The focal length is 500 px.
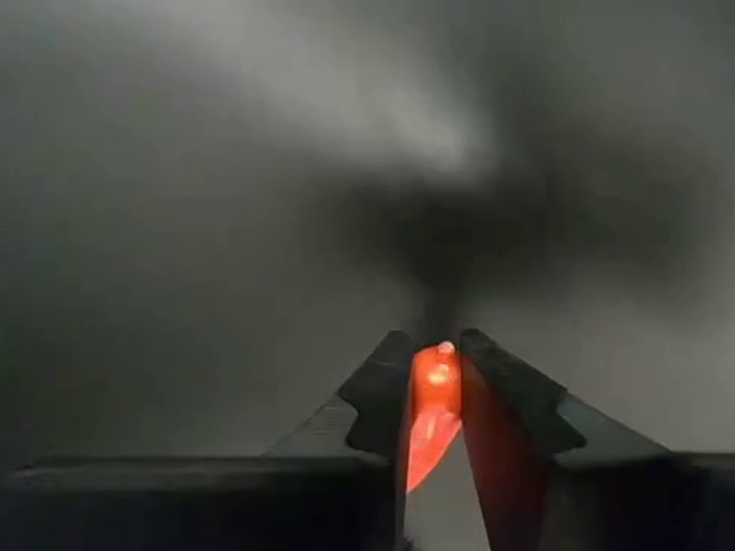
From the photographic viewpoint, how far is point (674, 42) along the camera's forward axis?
0.098m

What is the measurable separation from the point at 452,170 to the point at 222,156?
0.199 feet

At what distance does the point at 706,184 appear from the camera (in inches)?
4.12

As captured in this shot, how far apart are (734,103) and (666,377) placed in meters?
0.066

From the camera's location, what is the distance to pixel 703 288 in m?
0.112

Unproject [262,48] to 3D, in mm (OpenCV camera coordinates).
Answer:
(-25, -55, 121)

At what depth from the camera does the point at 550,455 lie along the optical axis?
58 mm

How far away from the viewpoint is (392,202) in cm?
12.5

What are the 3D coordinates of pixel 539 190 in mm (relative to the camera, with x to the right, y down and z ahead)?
(41, -20, 115)

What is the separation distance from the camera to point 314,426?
0.066 metres

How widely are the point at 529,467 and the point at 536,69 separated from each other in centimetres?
8.4

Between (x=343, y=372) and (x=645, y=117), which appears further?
(x=343, y=372)

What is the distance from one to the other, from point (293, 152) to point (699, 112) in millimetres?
93

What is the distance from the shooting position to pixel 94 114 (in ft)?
0.457

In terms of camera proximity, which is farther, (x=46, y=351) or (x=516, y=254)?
(x=46, y=351)

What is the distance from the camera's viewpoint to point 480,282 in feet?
0.413

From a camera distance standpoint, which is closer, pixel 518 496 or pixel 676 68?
pixel 518 496

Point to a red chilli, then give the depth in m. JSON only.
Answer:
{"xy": [432, 414], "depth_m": 0.103}
